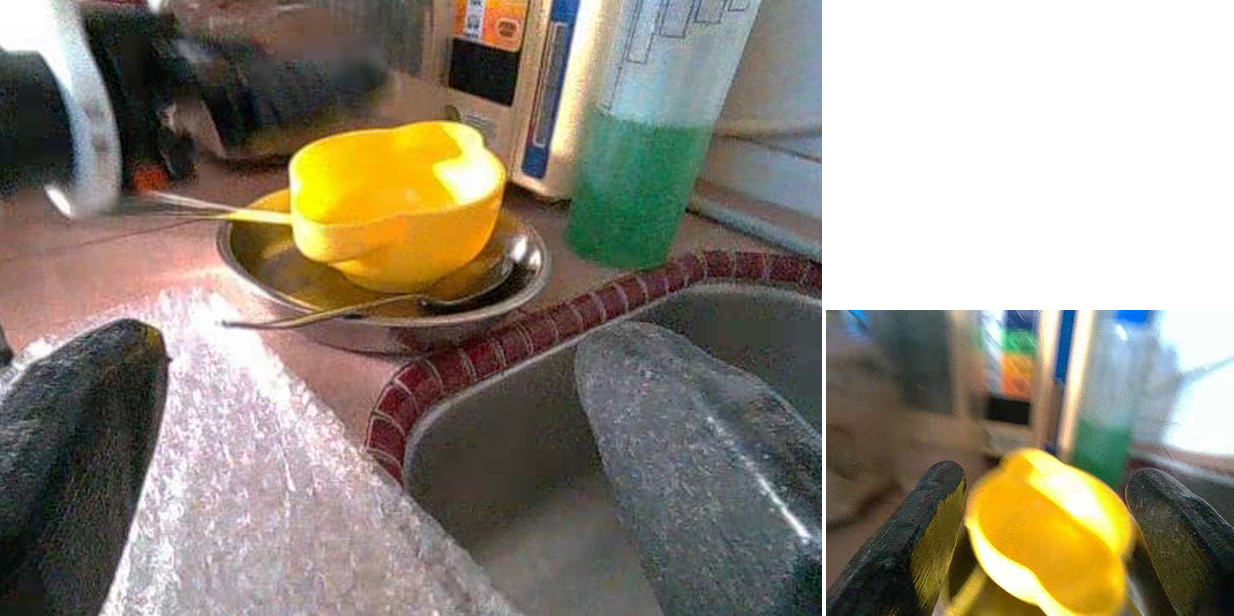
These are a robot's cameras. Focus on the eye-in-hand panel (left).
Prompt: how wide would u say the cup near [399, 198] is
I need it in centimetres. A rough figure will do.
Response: 10 centimeters

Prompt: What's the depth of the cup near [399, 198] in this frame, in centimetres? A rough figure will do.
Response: 37 centimeters

